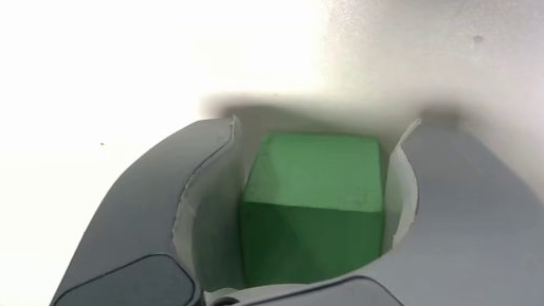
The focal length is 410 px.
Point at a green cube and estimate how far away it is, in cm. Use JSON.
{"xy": [312, 208], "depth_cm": 11.0}
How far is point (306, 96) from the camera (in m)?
0.14
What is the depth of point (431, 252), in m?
0.07
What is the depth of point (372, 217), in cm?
10.7
